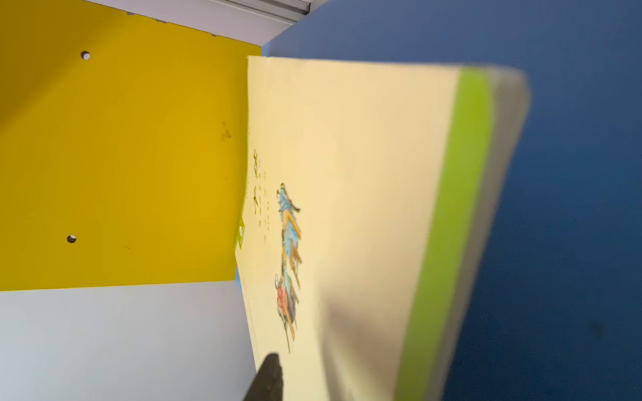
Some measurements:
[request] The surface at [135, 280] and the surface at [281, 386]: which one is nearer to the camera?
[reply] The surface at [281, 386].
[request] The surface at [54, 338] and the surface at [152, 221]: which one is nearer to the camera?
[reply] The surface at [152, 221].
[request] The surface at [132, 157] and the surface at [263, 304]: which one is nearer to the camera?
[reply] The surface at [263, 304].
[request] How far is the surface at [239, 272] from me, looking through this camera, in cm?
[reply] About 29.8 centimeters.
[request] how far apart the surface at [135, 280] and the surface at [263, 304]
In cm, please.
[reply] About 15.2 centimeters.
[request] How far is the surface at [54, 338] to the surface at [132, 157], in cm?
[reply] About 48.3 centimeters.
